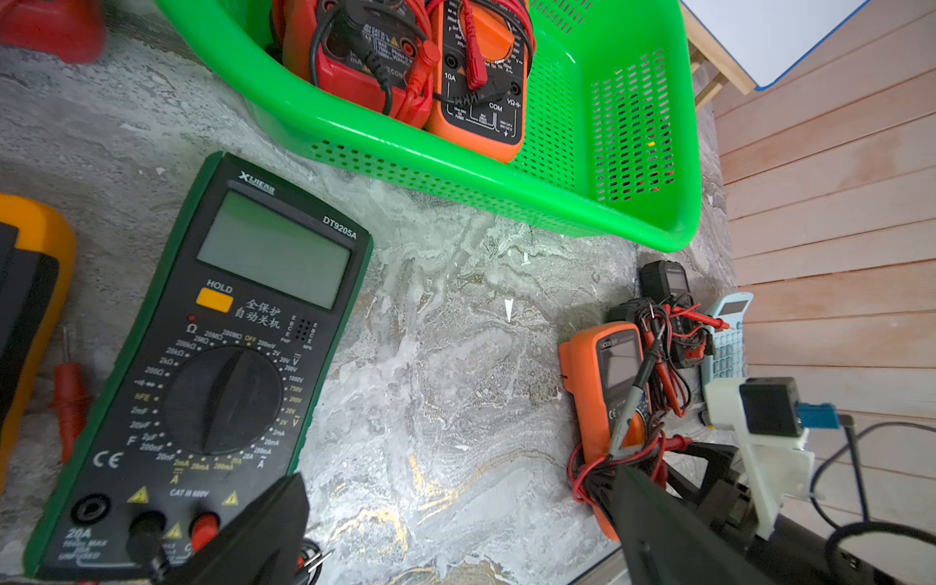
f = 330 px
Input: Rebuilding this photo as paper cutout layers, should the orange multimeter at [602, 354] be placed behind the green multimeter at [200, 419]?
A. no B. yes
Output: B
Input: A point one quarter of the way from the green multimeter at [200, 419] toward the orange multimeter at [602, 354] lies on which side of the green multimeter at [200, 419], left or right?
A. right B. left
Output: A
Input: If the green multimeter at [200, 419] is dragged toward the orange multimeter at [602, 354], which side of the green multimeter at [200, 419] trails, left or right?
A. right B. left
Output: B
